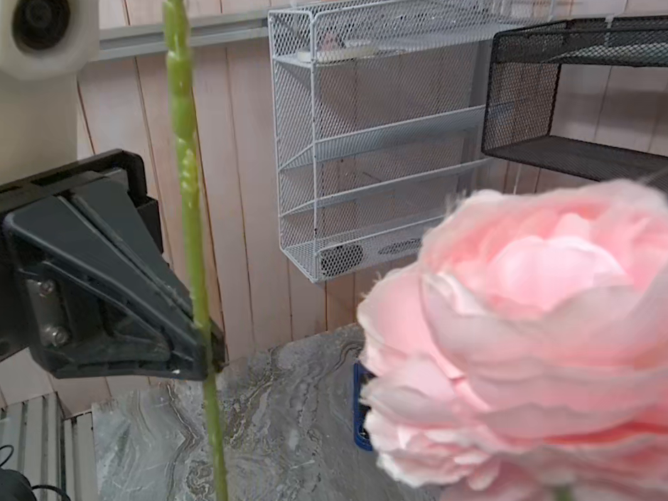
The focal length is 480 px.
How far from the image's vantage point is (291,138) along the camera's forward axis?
66.7 centimetres

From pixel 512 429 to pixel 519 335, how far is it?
0.053 feet

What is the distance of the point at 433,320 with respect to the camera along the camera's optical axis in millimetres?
96

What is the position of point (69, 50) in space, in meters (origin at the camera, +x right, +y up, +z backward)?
(-0.079, 0.055, -0.136)

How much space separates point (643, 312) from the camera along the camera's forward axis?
0.275 feet

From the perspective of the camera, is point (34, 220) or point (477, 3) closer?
point (34, 220)

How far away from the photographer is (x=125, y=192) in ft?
0.56

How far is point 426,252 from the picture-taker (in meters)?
0.11

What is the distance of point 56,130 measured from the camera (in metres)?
0.17

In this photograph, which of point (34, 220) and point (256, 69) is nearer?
point (34, 220)

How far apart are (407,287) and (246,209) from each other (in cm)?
62.5

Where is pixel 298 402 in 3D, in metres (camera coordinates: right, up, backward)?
(-0.052, -0.194, -0.634)

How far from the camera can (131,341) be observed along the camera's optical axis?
155 mm

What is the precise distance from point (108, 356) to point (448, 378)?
118mm

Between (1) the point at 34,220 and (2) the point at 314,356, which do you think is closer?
(1) the point at 34,220

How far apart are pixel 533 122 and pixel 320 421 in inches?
18.26

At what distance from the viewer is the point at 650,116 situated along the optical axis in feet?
2.15

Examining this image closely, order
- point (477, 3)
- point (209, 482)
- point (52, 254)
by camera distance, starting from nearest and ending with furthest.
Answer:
point (52, 254)
point (209, 482)
point (477, 3)

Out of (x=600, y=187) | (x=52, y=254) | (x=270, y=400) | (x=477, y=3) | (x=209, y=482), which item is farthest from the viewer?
(x=477, y=3)

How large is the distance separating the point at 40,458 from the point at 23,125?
547 millimetres

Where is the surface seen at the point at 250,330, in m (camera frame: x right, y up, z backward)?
(-0.145, -0.126, -0.783)

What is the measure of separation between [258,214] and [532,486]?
660mm

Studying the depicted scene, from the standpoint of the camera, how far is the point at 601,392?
3.27 inches
